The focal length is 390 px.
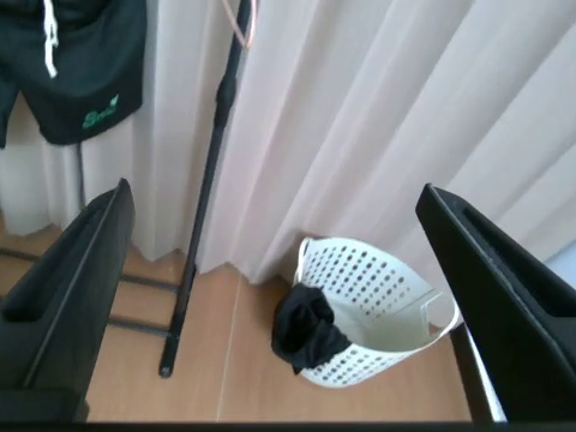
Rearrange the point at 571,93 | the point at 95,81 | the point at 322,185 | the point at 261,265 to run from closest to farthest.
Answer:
the point at 95,81 < the point at 571,93 < the point at 322,185 < the point at 261,265

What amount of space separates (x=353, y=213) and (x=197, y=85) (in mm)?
557

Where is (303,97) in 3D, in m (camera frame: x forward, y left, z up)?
(0.922, -0.033, 0.279)

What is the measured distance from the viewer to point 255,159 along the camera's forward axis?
106.5 centimetres

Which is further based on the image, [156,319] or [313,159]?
[156,319]

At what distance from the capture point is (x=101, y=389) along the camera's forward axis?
3.330 feet

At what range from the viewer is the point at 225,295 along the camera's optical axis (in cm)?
134.8

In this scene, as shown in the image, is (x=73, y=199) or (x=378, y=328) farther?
(x=378, y=328)

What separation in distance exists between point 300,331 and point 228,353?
0.332 m

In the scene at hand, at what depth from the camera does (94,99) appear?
733 millimetres

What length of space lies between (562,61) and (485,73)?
130mm

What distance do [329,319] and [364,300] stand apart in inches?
15.72

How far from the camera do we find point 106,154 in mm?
1005

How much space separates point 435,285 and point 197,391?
83.8 centimetres

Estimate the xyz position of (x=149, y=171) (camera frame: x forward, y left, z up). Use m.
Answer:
(1.020, 0.378, 0.122)

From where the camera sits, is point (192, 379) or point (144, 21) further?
point (192, 379)

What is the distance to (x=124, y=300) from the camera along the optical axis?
120.7 cm

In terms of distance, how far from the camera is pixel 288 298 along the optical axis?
1.022 m

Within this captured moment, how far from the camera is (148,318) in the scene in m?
1.195

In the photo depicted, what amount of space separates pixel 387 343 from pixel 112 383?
83.9 cm

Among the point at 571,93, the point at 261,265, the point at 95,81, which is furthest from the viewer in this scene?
the point at 261,265

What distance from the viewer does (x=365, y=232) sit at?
1.234 meters

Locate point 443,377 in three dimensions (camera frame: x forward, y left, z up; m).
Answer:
(1.424, -0.547, -0.573)
